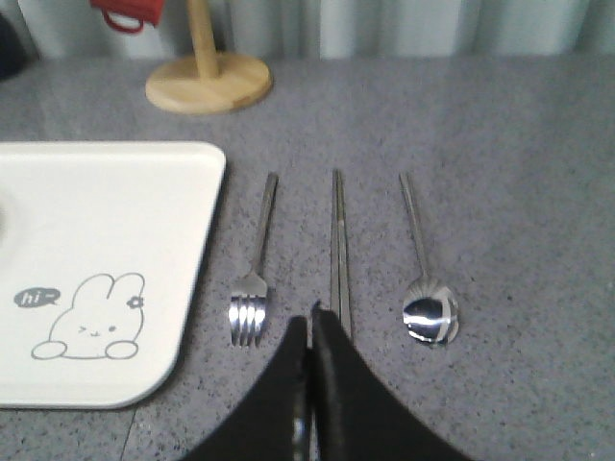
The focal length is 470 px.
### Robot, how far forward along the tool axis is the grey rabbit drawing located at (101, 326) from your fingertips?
I'd say 17.4 centimeters.

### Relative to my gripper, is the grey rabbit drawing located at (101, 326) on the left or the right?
Left!

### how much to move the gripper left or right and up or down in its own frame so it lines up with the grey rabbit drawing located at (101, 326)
The gripper should go 14.0 centimeters to the left and 10.7 centimeters down.

